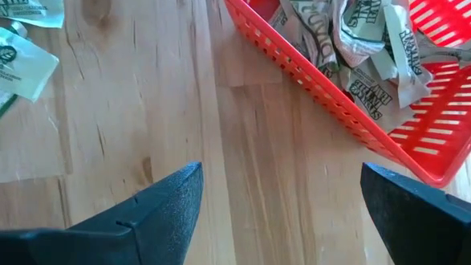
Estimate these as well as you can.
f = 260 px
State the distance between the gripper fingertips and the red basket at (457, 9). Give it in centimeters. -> 15.0 centimeters
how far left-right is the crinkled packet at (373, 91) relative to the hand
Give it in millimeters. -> 60 millimeters right
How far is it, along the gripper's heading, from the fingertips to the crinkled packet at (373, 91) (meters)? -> 0.065 meters
